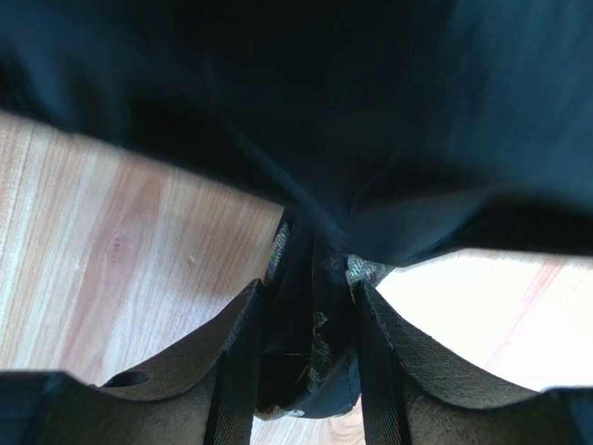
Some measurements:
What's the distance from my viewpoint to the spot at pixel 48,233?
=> ~14.1 centimetres
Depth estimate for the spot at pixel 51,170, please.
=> ~13.6 centimetres
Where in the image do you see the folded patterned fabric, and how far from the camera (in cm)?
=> 312,324, 13.1 centimetres
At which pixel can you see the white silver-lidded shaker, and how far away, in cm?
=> I can't find the white silver-lidded shaker in this picture.
